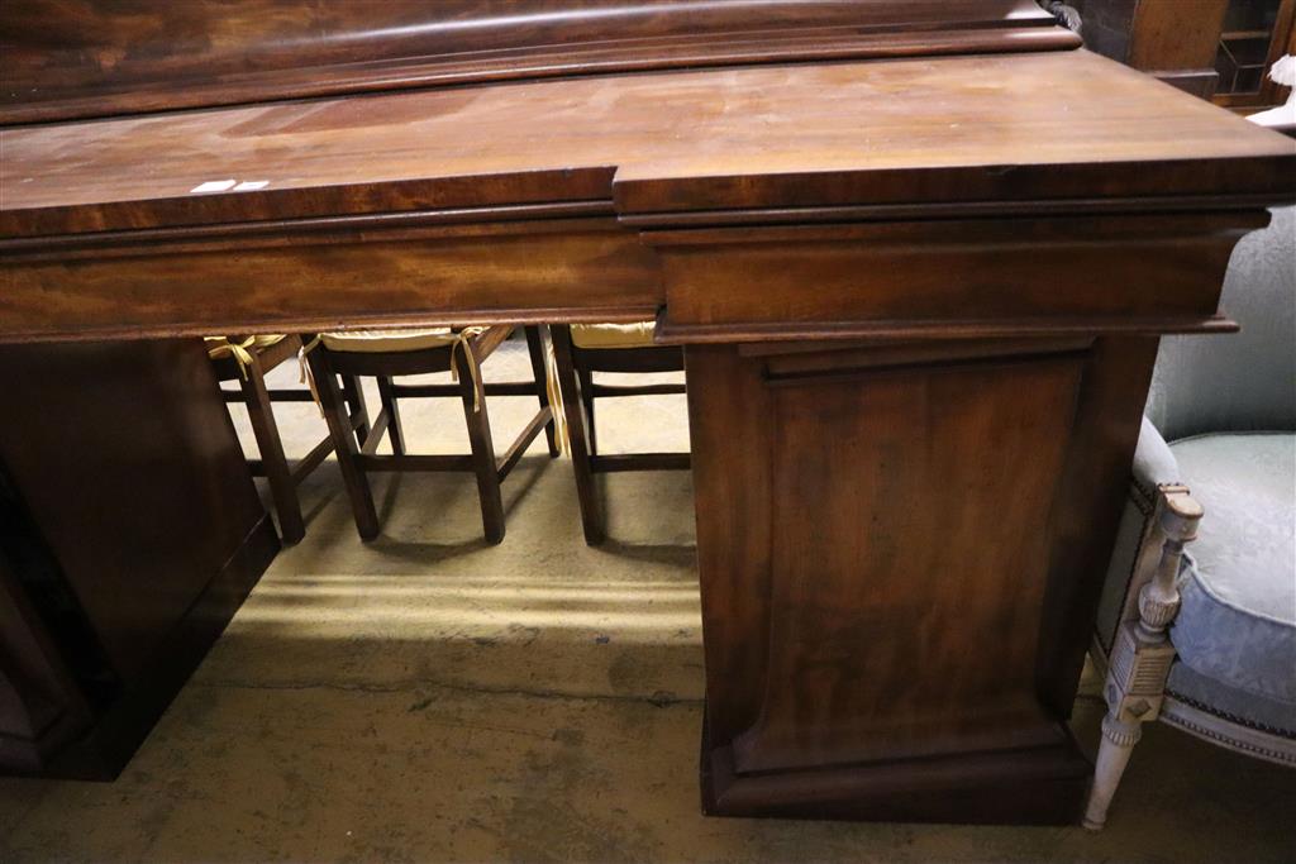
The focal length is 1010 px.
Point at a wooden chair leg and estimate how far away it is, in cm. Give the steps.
Pixel: (579, 435)
Opposite edges: (560, 327), (596, 544)
Size in the image = sqrt((596 - 560)^2 + (544 - 327)^2) = 220 px
Real size: about 56.4 cm
Depth = focal length * real size / size in the image = 1010 * 56.4 / 220 = 258.9 cm
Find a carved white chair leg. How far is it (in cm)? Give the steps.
Pixel: (1142, 654)
Opposite edges: (1095, 827), (1186, 488)
Size in the image = sqrt((1186 - 1095)^2 + (827 - 488)^2) = 351 px
Real size: about 57.1 cm
Depth = focal length * real size / size in the image = 1010 * 57.1 / 351 = 164.3 cm
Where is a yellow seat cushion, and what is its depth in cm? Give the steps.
Pixel: (387, 339)
Opposite edges: (320, 342), (457, 337)
Size in the image = sqrt((457 - 320)^2 + (342 - 337)^2) = 137 px
Real size: about 33.1 cm
Depth = focal length * real size / size in the image = 1010 * 33.1 / 137 = 244.0 cm
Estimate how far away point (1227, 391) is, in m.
1.896
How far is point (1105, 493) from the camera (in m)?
1.574
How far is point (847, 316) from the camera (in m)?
1.349
